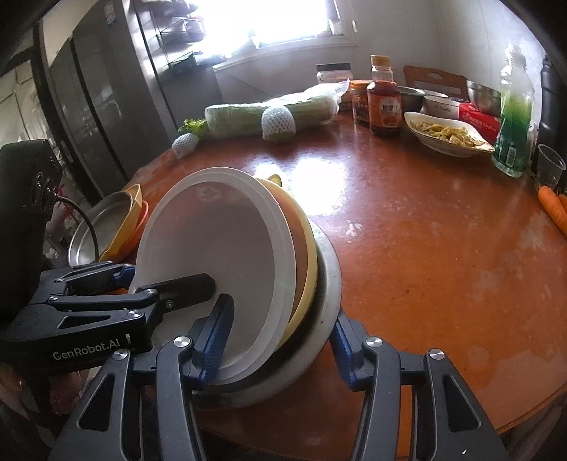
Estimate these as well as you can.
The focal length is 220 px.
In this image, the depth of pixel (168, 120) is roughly 80 centimeters.
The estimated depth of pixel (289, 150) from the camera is 34 centimeters.
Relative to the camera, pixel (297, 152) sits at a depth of 33 centimeters.
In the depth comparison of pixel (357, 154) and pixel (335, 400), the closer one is pixel (335, 400).
